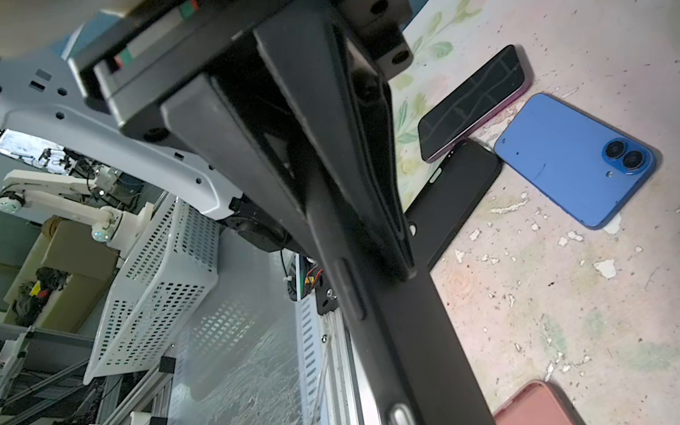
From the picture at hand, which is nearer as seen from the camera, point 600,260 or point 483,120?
point 600,260

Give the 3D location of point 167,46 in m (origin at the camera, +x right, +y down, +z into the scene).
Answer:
(-0.039, -0.037, 0.108)

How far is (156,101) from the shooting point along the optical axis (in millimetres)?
108

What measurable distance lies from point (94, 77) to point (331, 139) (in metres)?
0.063

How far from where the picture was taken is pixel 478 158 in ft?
1.304

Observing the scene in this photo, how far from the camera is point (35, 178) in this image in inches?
49.78

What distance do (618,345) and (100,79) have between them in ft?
0.963

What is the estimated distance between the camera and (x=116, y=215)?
134.3 centimetres

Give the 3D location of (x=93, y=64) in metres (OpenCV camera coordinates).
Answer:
(-0.058, -0.034, 0.116)

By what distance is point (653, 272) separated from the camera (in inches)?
9.09

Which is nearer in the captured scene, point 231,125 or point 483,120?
point 231,125

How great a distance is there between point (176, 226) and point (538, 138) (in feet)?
2.207

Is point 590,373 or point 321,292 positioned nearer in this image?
point 590,373

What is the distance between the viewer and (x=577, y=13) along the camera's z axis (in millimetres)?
371

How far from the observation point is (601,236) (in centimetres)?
26.9

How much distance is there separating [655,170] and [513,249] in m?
0.125

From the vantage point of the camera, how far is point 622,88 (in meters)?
0.301

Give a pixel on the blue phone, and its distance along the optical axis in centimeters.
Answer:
(572, 159), 30.6 centimeters
